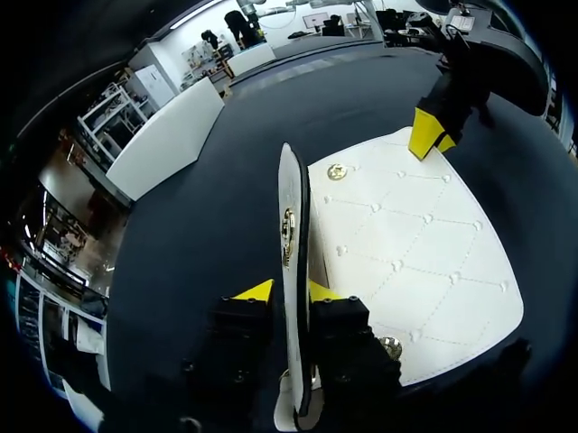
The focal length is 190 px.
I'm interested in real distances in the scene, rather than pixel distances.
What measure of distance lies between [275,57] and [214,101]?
0.953m

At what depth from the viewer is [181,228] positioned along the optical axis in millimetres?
285

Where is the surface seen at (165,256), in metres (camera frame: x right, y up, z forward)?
(-0.203, -0.069, 0.264)

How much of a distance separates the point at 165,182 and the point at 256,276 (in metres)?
0.402

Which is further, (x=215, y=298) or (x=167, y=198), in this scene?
(x=167, y=198)

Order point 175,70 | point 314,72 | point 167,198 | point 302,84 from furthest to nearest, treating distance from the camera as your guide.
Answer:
point 175,70
point 314,72
point 302,84
point 167,198

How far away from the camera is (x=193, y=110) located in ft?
1.375

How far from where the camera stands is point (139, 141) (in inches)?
12.81

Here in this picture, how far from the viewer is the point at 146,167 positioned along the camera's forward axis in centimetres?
38.6

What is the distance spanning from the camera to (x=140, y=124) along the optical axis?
262.6cm

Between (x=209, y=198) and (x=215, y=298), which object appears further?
(x=209, y=198)

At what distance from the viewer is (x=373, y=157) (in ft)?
0.523

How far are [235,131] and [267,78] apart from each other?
1.512 feet

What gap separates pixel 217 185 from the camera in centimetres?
31.1

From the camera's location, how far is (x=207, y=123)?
48.1cm

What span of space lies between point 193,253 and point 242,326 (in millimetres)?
205

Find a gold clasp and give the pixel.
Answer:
[289,235]

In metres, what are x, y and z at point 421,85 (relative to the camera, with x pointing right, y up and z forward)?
(0.312, 0.306, 0.288)
